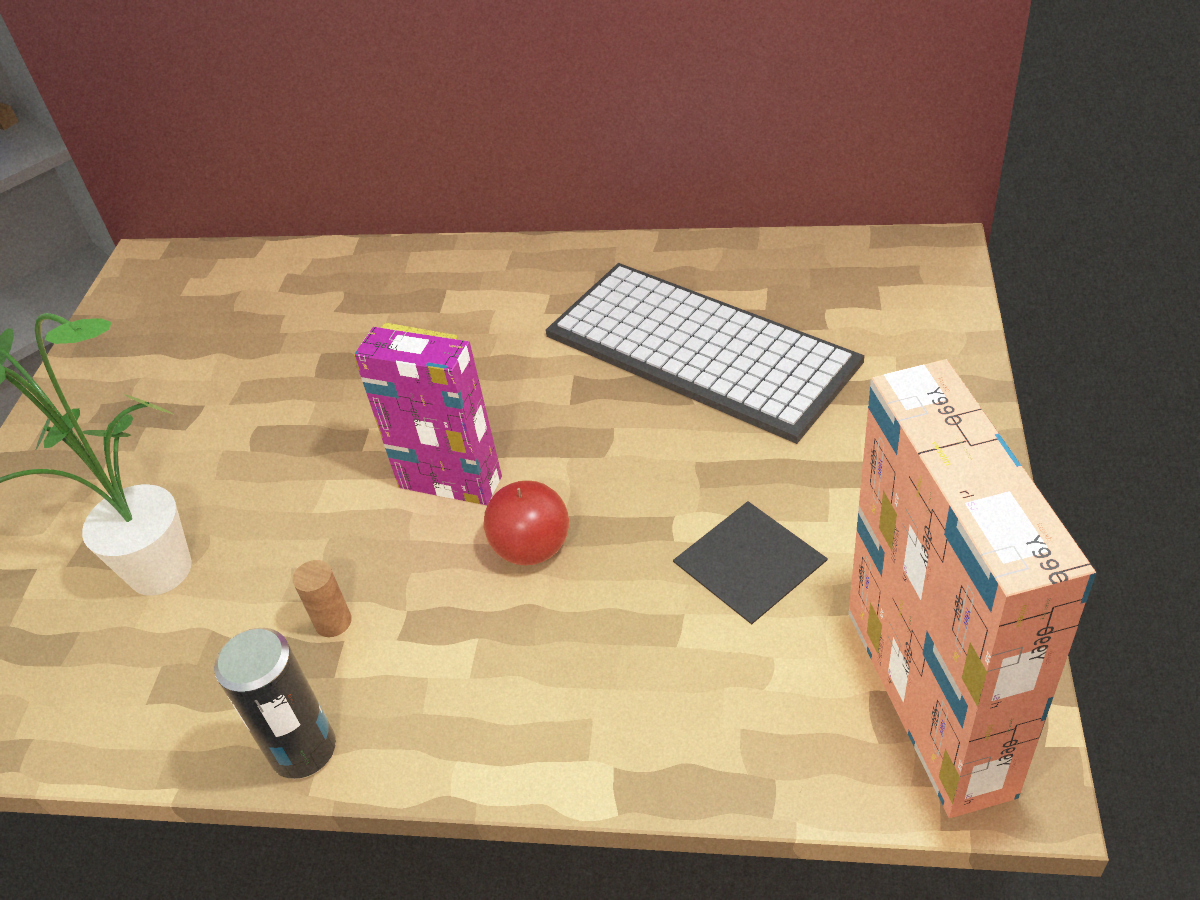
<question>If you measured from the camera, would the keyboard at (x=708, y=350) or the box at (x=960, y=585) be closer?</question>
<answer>the box</answer>
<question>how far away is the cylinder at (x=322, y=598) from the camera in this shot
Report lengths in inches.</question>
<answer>approximately 37.2 inches</answer>
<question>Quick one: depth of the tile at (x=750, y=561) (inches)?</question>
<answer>approximately 38.9 inches</answer>
